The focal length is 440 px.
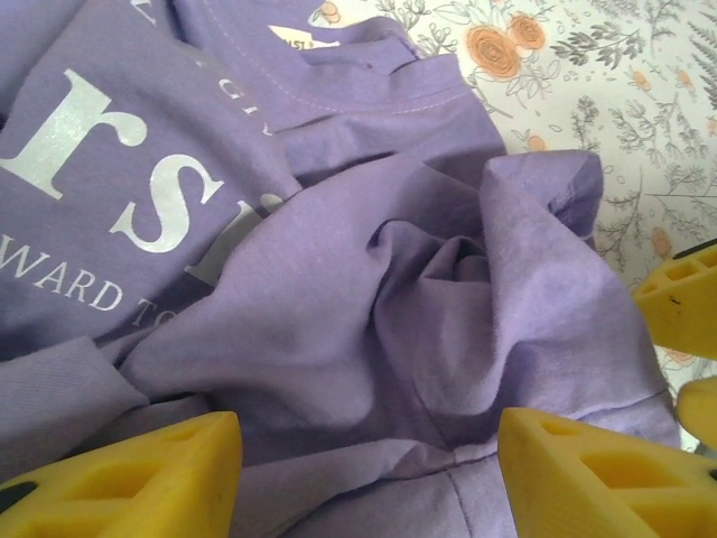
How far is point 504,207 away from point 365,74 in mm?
92

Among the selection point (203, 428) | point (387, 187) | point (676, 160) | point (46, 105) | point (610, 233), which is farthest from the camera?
point (676, 160)

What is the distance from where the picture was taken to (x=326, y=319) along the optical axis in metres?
0.148

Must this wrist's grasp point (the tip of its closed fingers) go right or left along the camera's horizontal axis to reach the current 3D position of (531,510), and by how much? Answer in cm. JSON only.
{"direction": "right", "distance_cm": 2.9}

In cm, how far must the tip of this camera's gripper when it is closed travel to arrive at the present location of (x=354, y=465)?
3.0

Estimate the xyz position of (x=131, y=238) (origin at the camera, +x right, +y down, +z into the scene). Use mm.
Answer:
(-70, -10, 132)

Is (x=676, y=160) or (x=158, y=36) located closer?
(x=158, y=36)

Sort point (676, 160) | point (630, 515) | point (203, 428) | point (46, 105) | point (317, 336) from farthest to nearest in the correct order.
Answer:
1. point (676, 160)
2. point (317, 336)
3. point (46, 105)
4. point (203, 428)
5. point (630, 515)

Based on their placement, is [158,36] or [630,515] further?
[158,36]

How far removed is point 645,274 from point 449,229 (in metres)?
0.148

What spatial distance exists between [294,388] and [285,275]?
3.6 centimetres

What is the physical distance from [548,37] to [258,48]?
0.216 meters

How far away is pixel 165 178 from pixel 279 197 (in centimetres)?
3.5

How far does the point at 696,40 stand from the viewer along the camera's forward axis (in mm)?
372

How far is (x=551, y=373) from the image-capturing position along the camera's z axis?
0.441 feet

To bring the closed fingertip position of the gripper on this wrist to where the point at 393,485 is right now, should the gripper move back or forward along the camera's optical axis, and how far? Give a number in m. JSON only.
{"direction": "forward", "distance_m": 0.025}

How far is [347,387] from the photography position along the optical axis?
0.487 feet

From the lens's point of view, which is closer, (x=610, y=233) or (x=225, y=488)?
(x=225, y=488)

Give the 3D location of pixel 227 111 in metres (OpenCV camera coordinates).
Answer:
(-0.041, -0.049, 0.133)

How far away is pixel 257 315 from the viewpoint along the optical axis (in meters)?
0.132

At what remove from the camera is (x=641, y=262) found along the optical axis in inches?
10.45

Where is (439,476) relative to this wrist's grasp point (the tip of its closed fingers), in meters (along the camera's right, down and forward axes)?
(0.020, 0.023, 0.027)

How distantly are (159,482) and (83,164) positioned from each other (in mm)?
94

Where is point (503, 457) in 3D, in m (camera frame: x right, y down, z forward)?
(0.030, 0.040, 0.093)

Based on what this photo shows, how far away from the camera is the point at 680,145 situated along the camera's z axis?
0.319m

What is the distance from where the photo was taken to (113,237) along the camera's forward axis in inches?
5.04

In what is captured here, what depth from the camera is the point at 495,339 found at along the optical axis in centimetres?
13.1
